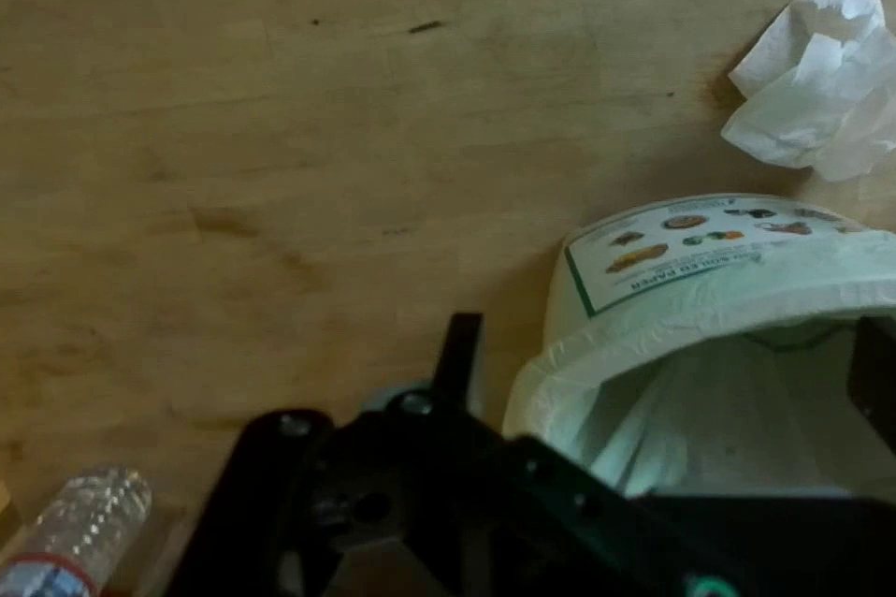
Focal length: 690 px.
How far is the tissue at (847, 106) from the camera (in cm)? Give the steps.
Actual size ≈ 11.2 cm
Edges: (762, 36), (895, 146)
Size in pixels = √((895 - 762)² + (146 - 36)²) = 173 px
Depth = focal length × actual size / size in pixels = 690 × 11.2 / 173 = 44.7 cm
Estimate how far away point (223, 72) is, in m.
0.42
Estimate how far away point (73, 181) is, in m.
0.44
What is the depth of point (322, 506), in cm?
10.4
